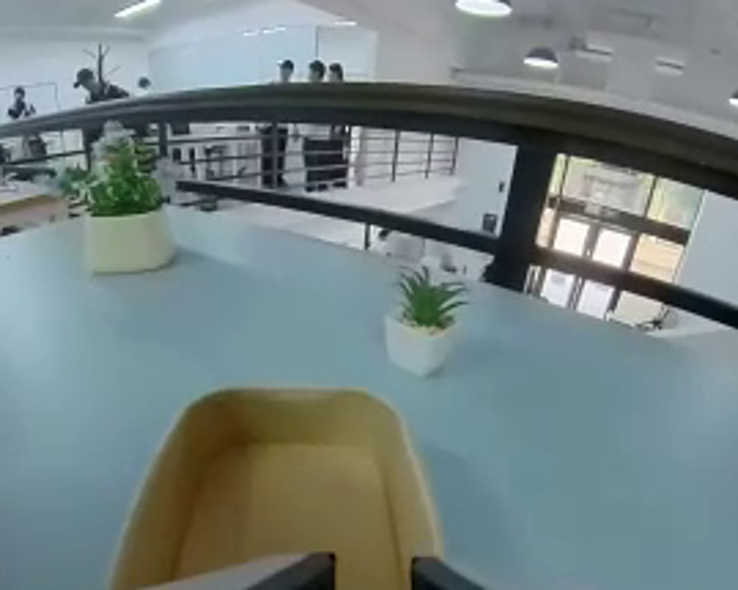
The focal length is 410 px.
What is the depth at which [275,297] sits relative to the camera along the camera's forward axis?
48.6 centimetres

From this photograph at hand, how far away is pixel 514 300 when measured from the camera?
1.775 ft

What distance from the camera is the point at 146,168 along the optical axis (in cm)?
52.3

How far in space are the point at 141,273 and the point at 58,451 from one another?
0.344m

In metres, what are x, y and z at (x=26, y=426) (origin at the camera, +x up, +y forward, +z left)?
(-0.090, 0.247, 0.257)

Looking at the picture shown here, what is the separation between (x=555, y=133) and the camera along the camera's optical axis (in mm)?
556

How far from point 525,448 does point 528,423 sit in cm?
3.1

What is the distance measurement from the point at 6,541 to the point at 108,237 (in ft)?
1.428

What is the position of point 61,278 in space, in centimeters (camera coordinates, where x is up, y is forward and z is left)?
(3.3, 50.4, 42.5)

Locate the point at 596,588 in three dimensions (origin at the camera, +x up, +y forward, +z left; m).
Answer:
(-0.155, 0.173, -0.124)

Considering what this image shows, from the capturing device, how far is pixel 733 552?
7.28 inches

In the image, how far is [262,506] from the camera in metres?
0.195

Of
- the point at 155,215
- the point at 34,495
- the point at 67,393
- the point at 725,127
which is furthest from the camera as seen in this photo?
the point at 725,127

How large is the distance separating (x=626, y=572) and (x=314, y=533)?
180mm

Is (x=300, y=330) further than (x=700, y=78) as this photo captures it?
No

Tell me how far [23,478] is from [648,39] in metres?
6.478

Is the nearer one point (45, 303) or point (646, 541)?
point (646, 541)

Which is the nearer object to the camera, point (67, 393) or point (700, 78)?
point (67, 393)

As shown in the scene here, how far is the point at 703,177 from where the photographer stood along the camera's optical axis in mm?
465

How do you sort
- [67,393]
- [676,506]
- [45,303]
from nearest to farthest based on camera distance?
[676,506] < [67,393] < [45,303]

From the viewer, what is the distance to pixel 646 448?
281mm

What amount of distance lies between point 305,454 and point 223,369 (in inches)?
5.61

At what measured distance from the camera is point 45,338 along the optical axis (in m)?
0.361
